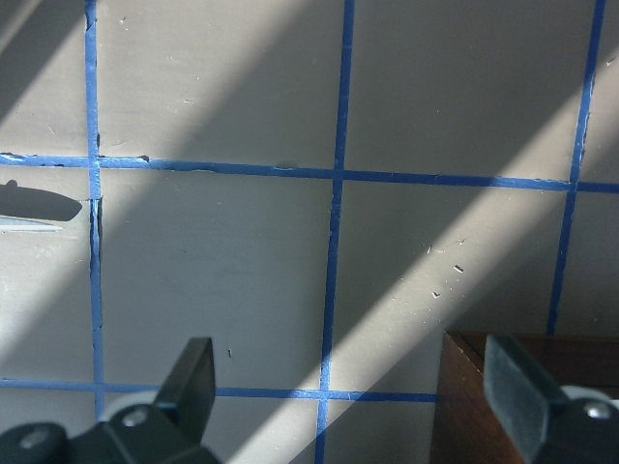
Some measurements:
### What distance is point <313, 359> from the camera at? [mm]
Along the camera's viewing axis, point <313, 359> is 477 millimeters out.

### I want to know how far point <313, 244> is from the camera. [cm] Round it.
Point <313, 244> has a depth from the camera of 46 centimeters.

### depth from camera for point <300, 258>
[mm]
Looking through the camera, point <300, 258> is about 459 millimeters away.

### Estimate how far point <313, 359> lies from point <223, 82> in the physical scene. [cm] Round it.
As the crow flies, point <223, 82> to point <313, 359> is 29 centimeters.

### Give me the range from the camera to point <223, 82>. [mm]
From the lens, point <223, 82> is about 428 millimeters away.

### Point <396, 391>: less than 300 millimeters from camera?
no

